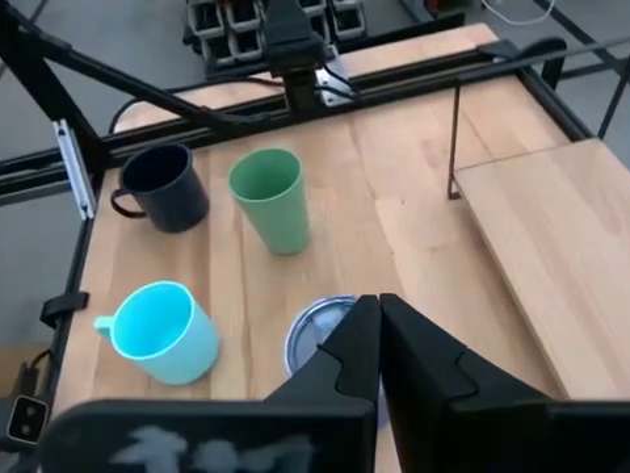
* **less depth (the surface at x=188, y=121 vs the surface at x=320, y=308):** the surface at x=320, y=308
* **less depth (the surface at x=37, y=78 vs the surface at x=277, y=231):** the surface at x=277, y=231
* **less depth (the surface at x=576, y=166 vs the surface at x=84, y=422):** the surface at x=84, y=422
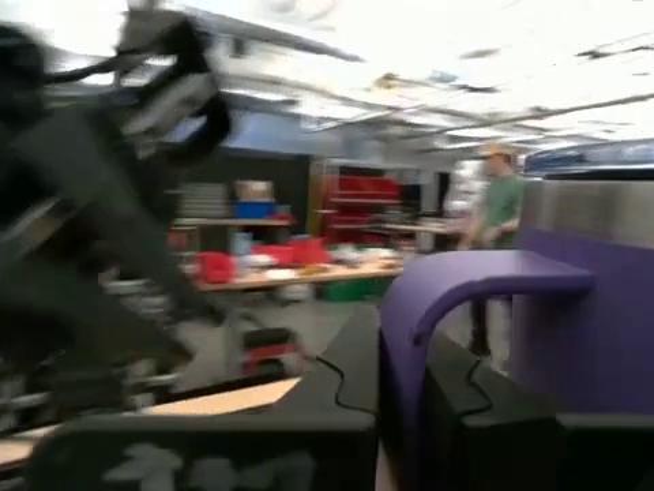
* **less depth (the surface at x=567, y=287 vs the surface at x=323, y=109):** the surface at x=567, y=287
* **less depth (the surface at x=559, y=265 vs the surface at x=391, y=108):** the surface at x=559, y=265
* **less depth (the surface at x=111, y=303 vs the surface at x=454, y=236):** the surface at x=111, y=303
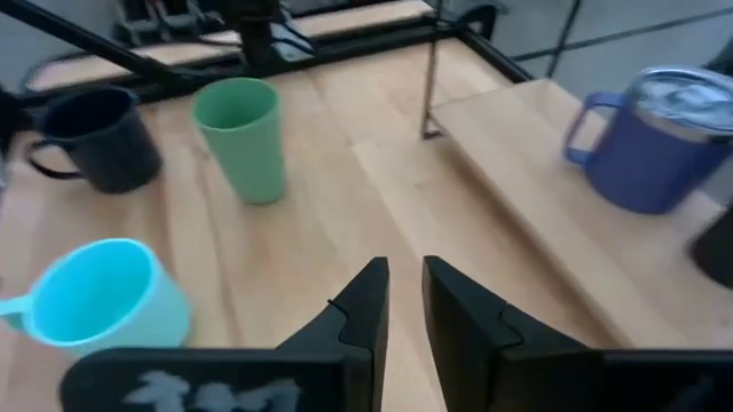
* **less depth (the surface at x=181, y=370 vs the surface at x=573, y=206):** the surface at x=181, y=370
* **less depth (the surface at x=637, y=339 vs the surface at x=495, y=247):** the surface at x=637, y=339
